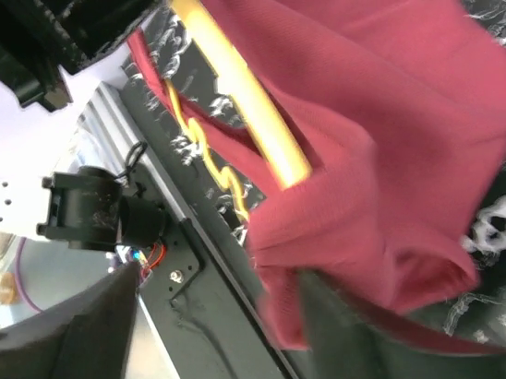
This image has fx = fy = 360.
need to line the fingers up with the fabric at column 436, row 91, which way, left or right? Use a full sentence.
With respect to the fingers, the fabric at column 436, row 91 is located on the right.
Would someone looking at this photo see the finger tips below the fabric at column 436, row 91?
Yes.
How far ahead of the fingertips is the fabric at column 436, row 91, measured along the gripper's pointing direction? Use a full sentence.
Projected onto the approach axis, the distance from the fingertips to the fabric at column 436, row 91 comes to 143 millimetres.
